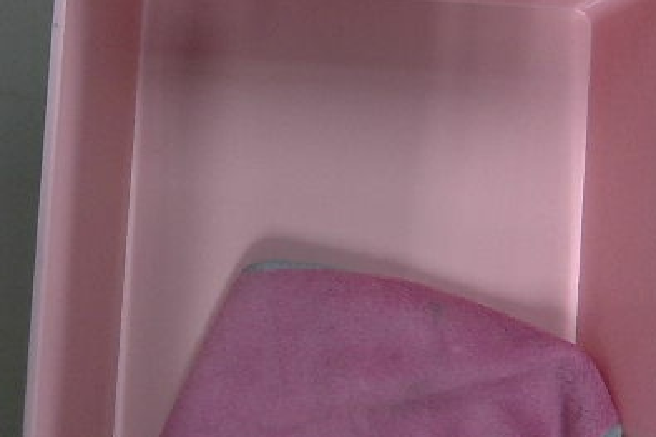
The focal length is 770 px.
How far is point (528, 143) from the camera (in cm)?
38.0
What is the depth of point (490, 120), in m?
0.38
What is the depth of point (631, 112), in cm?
34.1
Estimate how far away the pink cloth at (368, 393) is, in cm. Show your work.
True span ≈ 19.3 cm
Endpoints: (182, 393), (609, 395)
Span in pixels = sqrt((609 - 182)^2 + (395 - 393)^2) = 427 px
Depth = focal length * true span / span in pixels = 770 * 19.3 / 427 = 34.8 cm
